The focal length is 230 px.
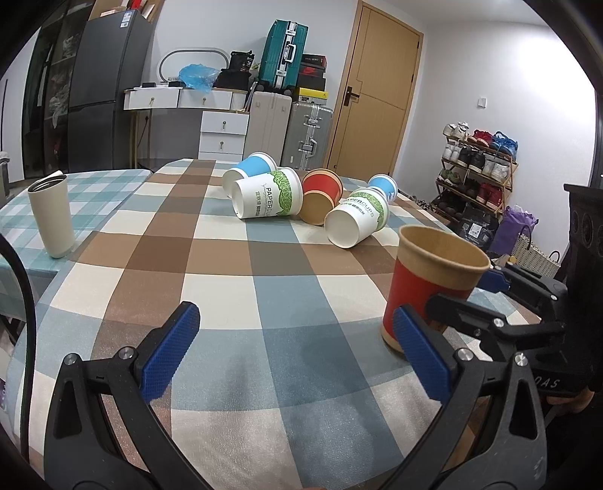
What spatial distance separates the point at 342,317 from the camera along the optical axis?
0.642 feet

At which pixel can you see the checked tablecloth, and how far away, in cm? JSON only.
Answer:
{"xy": [264, 302], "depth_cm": 19.4}

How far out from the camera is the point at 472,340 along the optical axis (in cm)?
18.1

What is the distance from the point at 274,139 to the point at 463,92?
77.17 inches

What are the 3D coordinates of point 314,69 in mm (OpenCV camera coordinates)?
(150, -1395, 1537)

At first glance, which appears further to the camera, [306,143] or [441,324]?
[306,143]

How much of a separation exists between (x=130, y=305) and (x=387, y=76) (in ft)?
9.36

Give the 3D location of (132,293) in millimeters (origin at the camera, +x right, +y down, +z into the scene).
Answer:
(-142, 47, 161)

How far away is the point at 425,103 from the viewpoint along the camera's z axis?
2.03 meters

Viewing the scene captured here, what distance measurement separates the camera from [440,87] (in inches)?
69.79

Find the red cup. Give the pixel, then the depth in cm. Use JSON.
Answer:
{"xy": [433, 290], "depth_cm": 12.2}

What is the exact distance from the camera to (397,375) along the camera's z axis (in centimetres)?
14.6

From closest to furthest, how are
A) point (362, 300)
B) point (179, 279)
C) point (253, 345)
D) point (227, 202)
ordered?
1. point (253, 345)
2. point (179, 279)
3. point (362, 300)
4. point (227, 202)

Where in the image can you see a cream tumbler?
(51, 215)

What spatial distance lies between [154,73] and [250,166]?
6.754 ft

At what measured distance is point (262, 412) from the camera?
11.0 cm

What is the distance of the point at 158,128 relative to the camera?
63.46 inches

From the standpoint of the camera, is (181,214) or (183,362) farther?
(181,214)

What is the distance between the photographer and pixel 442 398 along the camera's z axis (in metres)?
0.06

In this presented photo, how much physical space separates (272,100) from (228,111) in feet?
1.07
